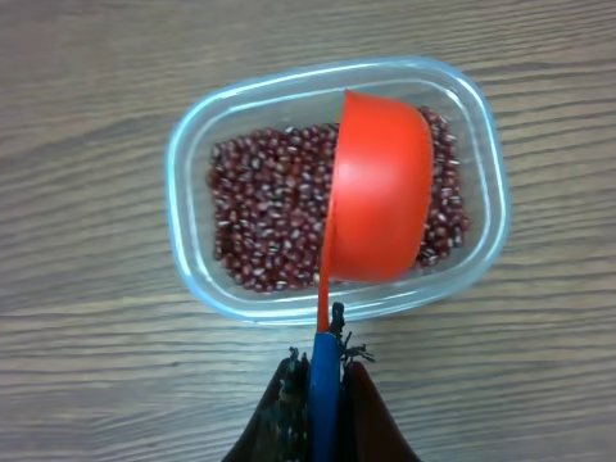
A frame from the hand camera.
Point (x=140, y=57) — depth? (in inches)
11.4 in from the camera.
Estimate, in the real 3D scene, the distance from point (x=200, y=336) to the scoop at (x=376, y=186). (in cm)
19.6 cm
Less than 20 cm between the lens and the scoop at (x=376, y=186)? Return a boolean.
True
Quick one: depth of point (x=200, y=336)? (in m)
It's roughly 0.268 m from the lens.
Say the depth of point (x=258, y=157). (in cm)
I'd estimate 22.7 cm.
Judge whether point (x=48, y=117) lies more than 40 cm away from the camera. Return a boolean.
False
